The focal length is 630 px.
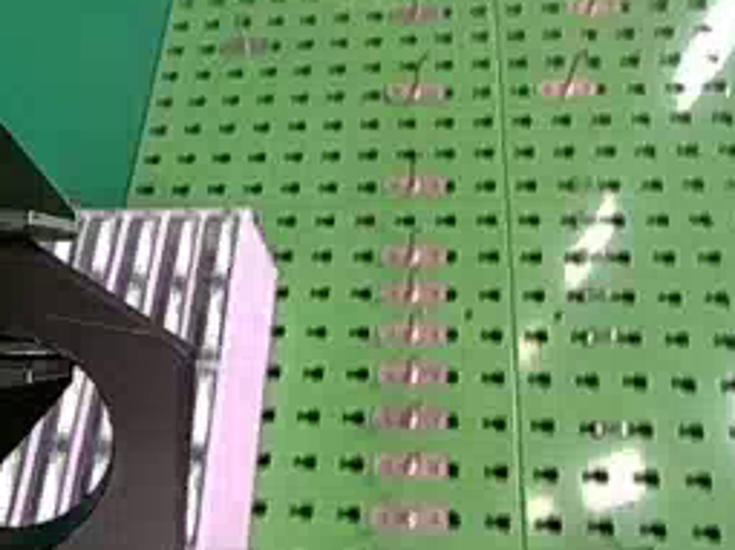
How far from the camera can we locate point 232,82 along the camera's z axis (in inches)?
35.50

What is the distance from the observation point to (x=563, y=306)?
72.1 cm

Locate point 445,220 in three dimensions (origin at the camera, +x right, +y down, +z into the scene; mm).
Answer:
(95, -68, 790)

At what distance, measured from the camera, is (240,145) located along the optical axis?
850mm

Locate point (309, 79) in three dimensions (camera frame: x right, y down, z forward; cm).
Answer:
(-8.4, -27.9, 89.3)

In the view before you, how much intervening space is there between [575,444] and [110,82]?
2.302 ft

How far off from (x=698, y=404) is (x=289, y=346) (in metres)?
0.442

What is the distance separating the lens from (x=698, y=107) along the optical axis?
2.714ft

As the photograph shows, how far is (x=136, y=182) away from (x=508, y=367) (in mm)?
540

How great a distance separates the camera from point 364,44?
36.00 inches

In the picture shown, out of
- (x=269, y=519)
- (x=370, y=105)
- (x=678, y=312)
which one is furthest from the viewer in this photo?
(x=370, y=105)

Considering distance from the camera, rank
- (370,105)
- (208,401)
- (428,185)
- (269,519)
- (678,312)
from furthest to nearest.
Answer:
(370,105) > (428,185) > (678,312) > (269,519) > (208,401)

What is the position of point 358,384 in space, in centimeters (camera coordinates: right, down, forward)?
(-1.1, 12.3, 69.4)

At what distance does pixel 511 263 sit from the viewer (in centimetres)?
75.0

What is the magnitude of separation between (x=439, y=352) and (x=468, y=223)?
0.171 m

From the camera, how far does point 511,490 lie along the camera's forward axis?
63.8 centimetres

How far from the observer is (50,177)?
2.146ft

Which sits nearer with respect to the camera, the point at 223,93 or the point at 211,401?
the point at 211,401

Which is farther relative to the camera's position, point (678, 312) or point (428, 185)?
point (428, 185)

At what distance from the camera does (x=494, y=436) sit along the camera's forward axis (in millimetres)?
662

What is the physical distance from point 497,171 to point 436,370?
0.900ft

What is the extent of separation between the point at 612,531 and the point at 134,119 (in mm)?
773

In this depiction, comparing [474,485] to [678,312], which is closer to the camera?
[474,485]
